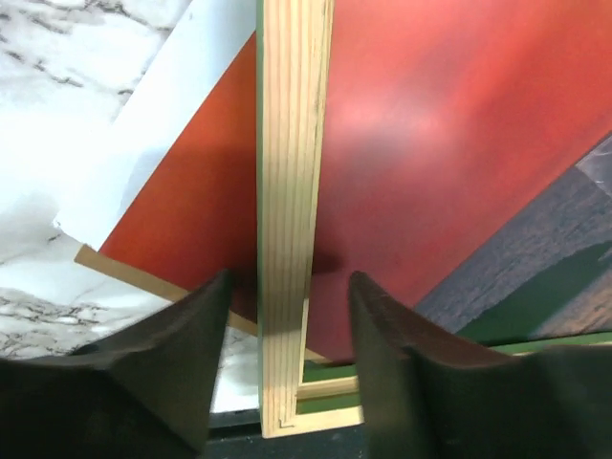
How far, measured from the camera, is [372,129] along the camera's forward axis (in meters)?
0.130

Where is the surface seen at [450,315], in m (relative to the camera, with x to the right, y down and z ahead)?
(0.072, 0.041, 0.189)

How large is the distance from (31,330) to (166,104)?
4.34 inches

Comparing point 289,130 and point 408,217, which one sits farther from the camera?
point 408,217

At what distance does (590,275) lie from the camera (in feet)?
0.639

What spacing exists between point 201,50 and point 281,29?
0.091 feet

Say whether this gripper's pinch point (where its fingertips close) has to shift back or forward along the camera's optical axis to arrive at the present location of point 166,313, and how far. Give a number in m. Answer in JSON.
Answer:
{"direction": "back", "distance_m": 0.046}

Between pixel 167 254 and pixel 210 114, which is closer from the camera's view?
pixel 210 114

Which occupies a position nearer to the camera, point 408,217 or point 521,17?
point 521,17

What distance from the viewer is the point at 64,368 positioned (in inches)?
2.17

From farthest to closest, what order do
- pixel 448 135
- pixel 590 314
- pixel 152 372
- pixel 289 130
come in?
1. pixel 590 314
2. pixel 448 135
3. pixel 289 130
4. pixel 152 372

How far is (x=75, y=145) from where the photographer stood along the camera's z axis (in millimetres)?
117

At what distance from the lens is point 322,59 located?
10.2cm

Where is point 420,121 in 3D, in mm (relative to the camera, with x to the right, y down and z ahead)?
(39, -39, 131)

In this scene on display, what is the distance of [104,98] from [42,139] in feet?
0.078

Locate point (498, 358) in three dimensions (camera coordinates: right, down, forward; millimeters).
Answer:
(35, 23, 68)

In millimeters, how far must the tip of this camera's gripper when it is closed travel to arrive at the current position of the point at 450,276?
78

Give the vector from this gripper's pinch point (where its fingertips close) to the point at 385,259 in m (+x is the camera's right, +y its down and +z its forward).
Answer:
(0.039, -0.008, 0.012)

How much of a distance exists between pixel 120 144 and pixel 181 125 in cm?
2.0

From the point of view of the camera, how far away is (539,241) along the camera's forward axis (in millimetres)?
174

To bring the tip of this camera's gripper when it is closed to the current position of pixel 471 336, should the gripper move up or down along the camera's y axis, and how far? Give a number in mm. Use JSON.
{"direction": "down", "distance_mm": 36}

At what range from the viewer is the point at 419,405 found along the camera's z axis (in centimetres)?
7.4

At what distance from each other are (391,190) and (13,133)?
0.126 meters

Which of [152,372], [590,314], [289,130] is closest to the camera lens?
[152,372]

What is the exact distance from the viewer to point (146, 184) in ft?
0.412

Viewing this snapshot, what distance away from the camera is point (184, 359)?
0.102 meters
